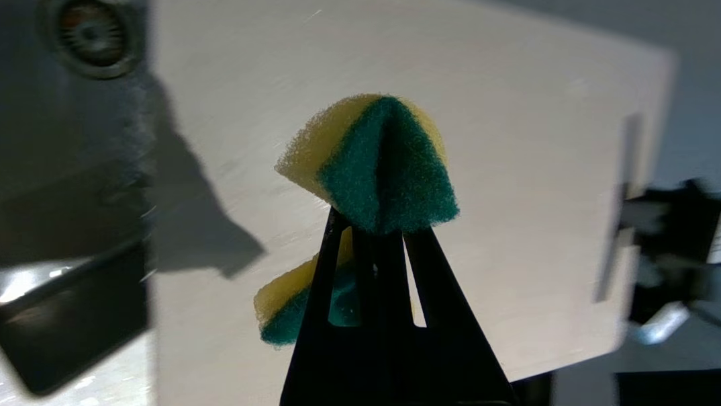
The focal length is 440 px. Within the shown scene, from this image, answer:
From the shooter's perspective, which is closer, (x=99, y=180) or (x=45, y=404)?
(x=45, y=404)

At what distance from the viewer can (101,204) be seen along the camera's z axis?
0.532 meters

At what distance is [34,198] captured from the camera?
0.478 m

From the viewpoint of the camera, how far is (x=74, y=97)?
1.673 feet

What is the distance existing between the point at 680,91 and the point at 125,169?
2.326ft

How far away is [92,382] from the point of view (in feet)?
1.117

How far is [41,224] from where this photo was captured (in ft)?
1.586

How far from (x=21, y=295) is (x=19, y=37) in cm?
28.9

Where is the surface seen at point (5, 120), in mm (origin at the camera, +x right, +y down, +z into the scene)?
(-391, -91, 458)

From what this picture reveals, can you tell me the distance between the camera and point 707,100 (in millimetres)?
553

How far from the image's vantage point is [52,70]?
0.491m

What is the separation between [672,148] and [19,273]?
0.806 m

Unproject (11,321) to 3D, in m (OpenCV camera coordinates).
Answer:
(-0.379, 0.129, 0.447)

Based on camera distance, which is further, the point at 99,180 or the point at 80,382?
the point at 99,180

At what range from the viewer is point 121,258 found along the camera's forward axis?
541 mm

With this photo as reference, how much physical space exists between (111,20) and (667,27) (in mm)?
685
